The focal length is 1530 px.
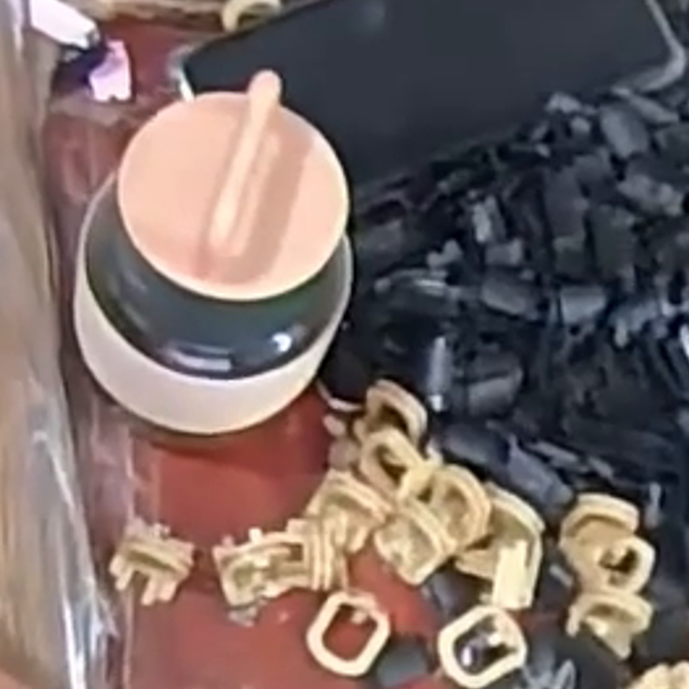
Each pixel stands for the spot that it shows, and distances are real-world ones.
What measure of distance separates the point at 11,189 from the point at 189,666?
0.163 metres

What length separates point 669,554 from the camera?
50.5cm

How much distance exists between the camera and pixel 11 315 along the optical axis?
0.477m

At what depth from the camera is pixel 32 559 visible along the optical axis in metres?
0.447

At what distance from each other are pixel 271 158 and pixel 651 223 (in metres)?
0.160

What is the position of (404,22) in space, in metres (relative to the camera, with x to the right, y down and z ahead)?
(0.021, -0.113, 0.534)

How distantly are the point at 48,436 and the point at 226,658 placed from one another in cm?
8.7

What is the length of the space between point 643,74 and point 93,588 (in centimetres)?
25.7

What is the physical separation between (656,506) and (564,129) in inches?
5.12

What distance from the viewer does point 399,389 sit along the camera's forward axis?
0.487 meters

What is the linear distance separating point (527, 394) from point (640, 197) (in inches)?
3.12

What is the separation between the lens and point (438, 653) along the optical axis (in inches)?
18.58

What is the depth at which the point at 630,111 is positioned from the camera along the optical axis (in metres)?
0.528

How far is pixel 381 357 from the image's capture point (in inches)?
19.46

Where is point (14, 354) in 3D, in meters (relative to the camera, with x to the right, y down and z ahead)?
(-0.102, 0.003, 0.473)

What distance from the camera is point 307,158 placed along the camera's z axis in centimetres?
41.3

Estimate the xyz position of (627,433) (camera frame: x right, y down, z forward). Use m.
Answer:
(0.091, 0.029, 0.494)

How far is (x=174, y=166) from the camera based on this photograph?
400 mm
